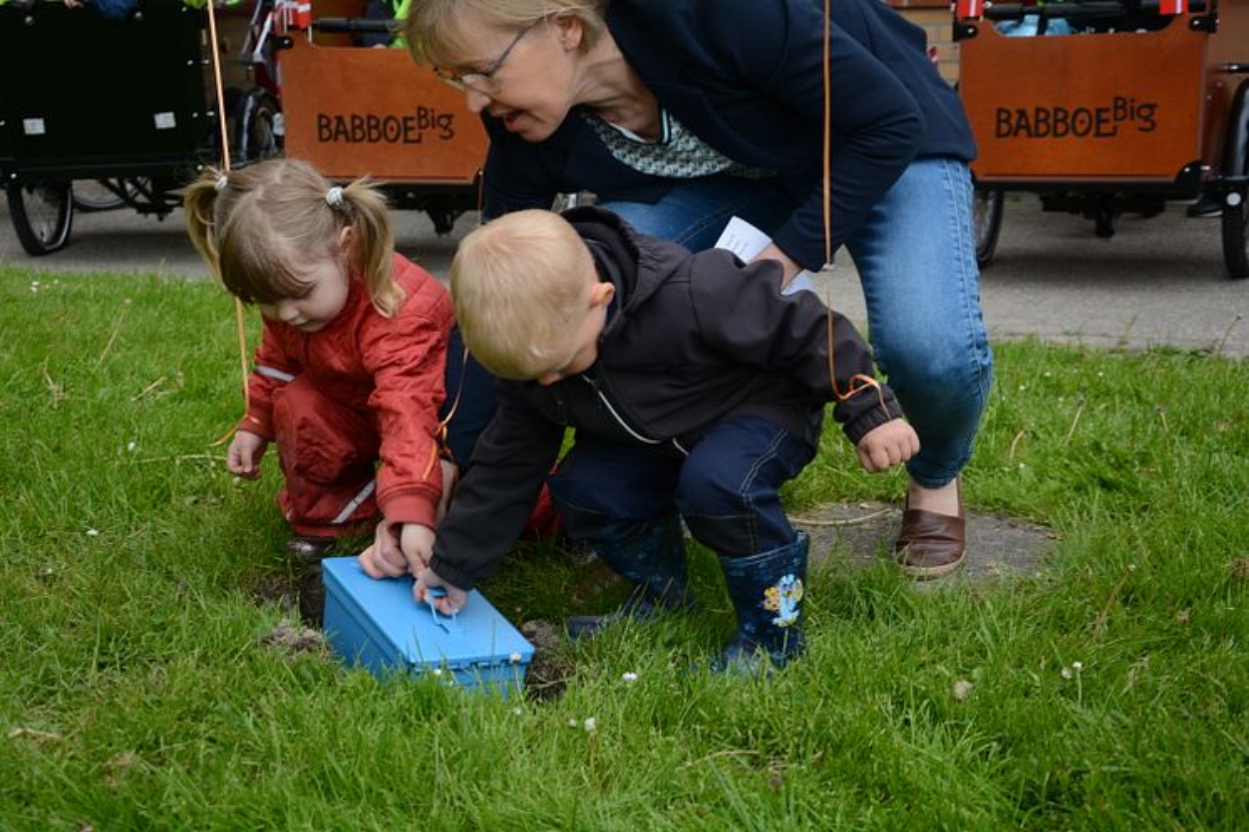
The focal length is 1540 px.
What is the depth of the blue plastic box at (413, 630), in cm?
250.0
